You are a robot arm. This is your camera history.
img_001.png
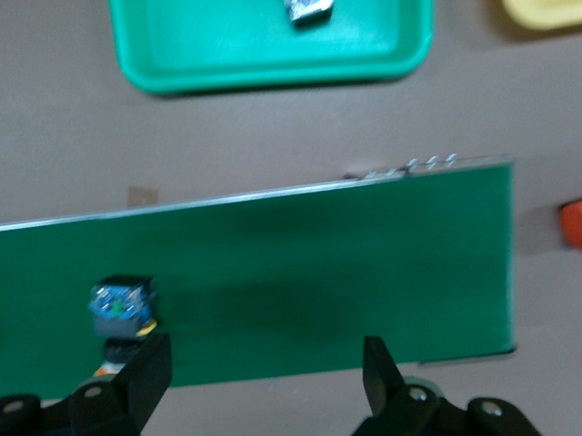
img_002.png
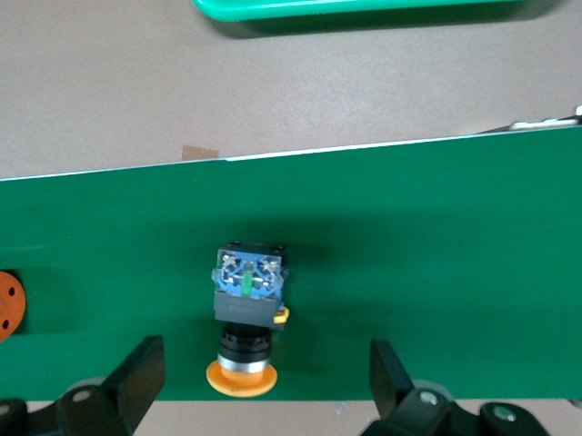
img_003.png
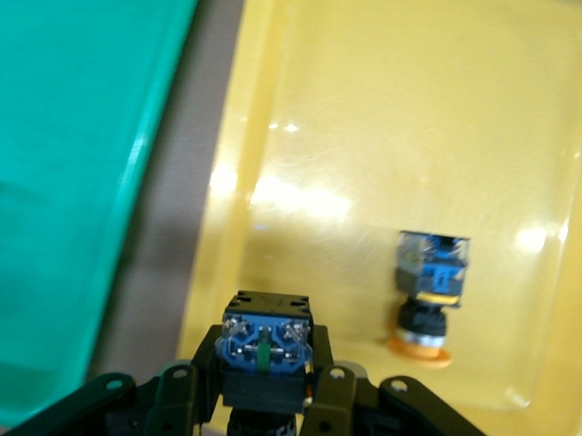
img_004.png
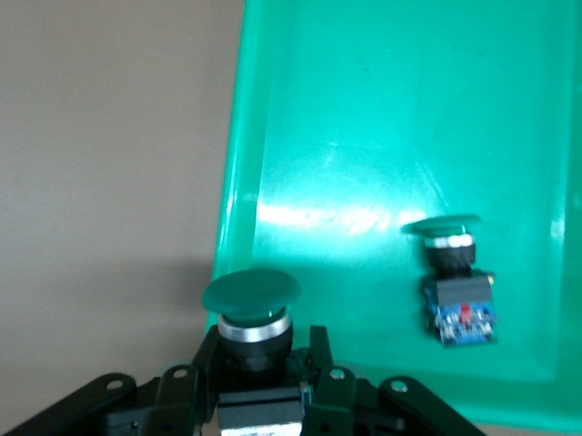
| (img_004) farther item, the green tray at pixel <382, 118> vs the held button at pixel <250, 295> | the green tray |
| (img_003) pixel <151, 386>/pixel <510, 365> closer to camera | pixel <151, 386> |
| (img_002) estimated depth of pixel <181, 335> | 0.215 m |
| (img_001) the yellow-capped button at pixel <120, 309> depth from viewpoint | 0.257 m |
